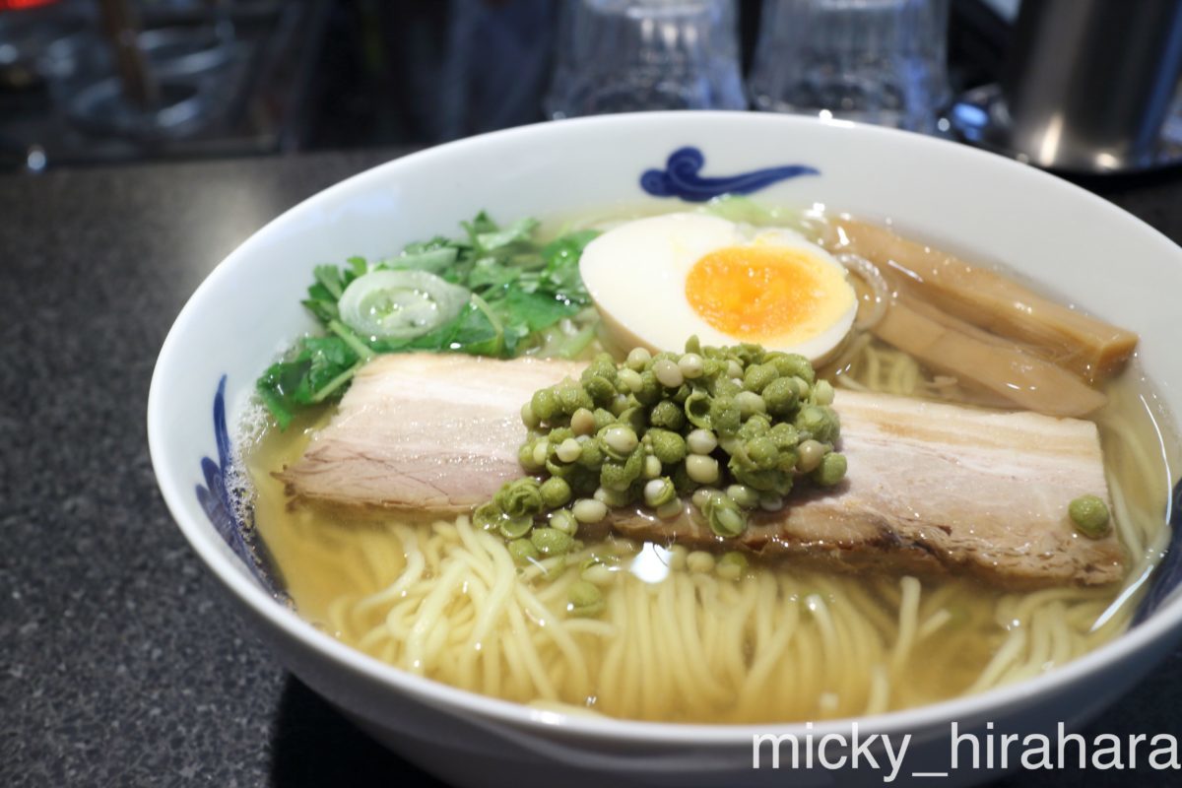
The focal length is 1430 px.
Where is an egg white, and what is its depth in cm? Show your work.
Location: (662, 272)
Endpoints: (579, 270), (856, 300)
Apparent span = sqrt((856 - 579)^2 + (300 - 270)^2) = 279 px
True span ≈ 5.4 cm
Depth = focal length * true span / apparent span = 1430 * 5.4 / 279 = 27.7 cm
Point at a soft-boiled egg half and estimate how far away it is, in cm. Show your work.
Location: (716, 286)
Endpoints: (579, 270), (856, 302)
Apparent span = sqrt((856 - 579)^2 + (302 - 270)^2) = 279 px
True span ≈ 5.4 cm
Depth = focal length * true span / apparent span = 1430 * 5.4 / 279 = 27.7 cm
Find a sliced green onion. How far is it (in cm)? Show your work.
Location: (400, 303)
Endpoints: (337, 307), (467, 299)
Apparent span = sqrt((467 - 337)^2 + (307 - 299)^2) = 130 px
True span ≈ 2.5 cm
Depth = focal length * true span / apparent span = 1430 * 2.5 / 130 = 27.5 cm
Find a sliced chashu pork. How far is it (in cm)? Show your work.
Location: (846, 525)
Endpoints: (314, 436), (1118, 543)
Apparent span = sqrt((1118 - 314)^2 + (543 - 436)^2) = 811 px
True span ≈ 13.5 cm
Depth = focal length * true span / apparent span = 1430 * 13.5 / 811 = 23.8 cm
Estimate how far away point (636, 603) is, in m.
0.227
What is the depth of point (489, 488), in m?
0.238
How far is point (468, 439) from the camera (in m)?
0.245
